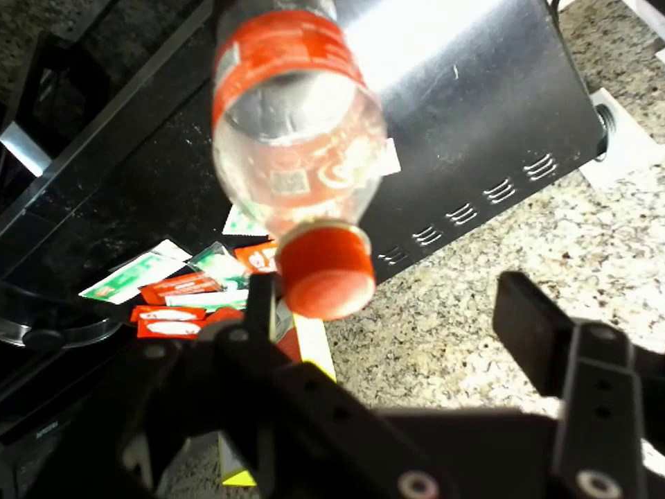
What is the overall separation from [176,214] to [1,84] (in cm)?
35.8

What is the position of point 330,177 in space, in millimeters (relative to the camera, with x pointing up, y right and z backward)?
(24, -1, -170)

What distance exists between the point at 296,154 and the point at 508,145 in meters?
0.32

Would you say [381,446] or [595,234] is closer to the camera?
[381,446]

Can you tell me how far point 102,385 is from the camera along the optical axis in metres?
0.10

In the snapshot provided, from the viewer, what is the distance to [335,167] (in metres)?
0.17

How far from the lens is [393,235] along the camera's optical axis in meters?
0.51

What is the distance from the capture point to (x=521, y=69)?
38.4 centimetres

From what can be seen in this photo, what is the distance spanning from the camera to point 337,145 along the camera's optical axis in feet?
0.57

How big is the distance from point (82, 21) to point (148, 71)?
249 mm

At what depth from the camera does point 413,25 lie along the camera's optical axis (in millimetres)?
337

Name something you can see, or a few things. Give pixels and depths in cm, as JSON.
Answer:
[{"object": "bottle", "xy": [299, 146], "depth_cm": 17.1}]

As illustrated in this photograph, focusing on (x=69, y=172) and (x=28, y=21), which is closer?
(x=69, y=172)

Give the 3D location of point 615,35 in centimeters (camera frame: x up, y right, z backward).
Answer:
(25.3, 33.3, -63.0)

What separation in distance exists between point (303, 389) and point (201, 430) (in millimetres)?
37

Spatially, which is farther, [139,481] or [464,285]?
[464,285]

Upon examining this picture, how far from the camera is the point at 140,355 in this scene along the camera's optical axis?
0.348 ft

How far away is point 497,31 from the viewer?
35.5 centimetres
